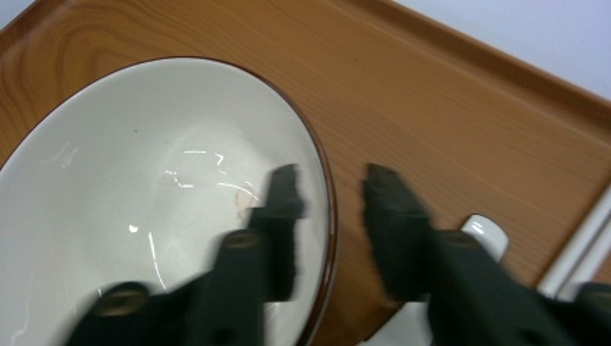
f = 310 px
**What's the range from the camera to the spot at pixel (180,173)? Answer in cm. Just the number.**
12.9

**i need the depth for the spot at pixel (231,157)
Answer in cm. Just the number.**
12.6

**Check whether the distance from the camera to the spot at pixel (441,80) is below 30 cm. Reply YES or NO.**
YES

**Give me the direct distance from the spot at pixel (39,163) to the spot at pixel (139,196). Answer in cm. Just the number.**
3.5

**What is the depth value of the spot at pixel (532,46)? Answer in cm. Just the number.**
15.8

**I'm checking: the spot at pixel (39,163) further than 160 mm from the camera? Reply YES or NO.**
NO

